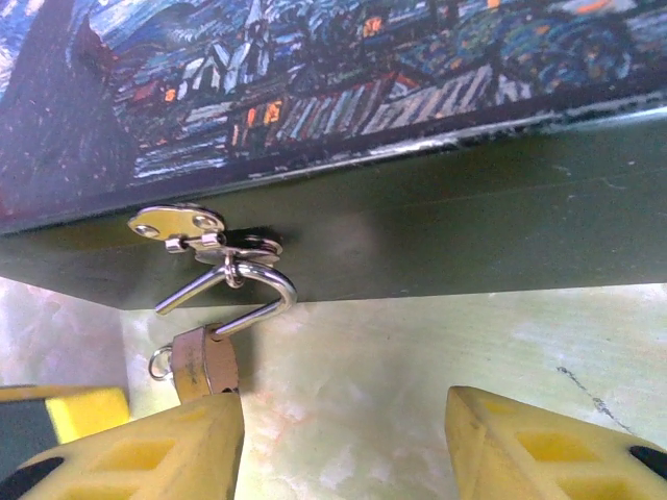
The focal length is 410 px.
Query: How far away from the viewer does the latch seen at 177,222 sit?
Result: 8.4 centimetres.
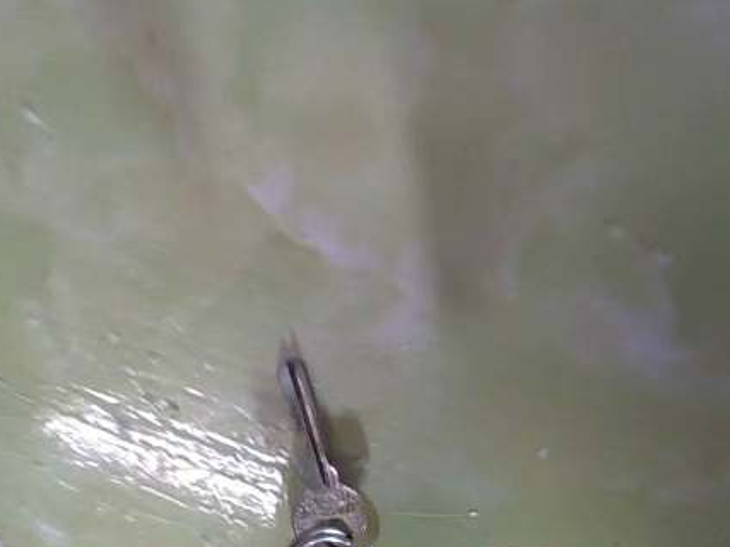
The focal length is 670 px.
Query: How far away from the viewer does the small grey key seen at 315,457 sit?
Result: 10.8 centimetres.
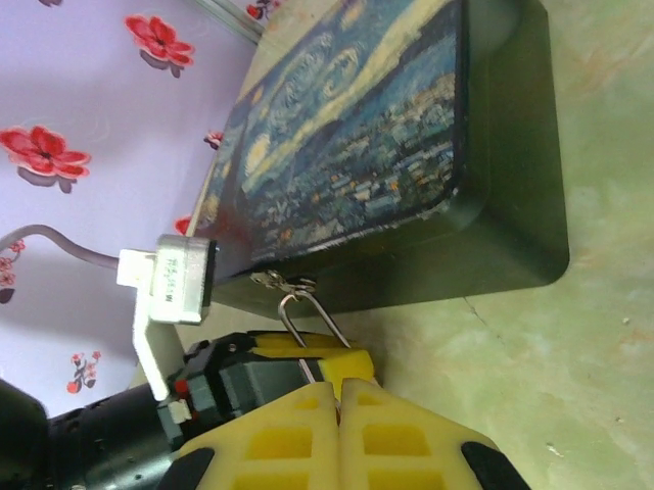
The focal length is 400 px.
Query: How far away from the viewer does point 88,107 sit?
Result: 63.6 centimetres.
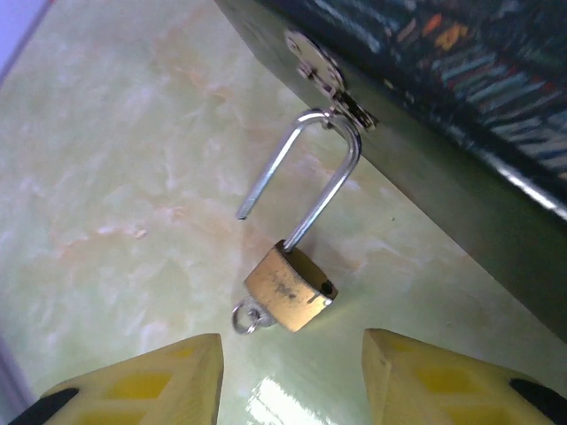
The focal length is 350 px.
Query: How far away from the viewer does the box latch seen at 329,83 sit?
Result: 8.6 centimetres.
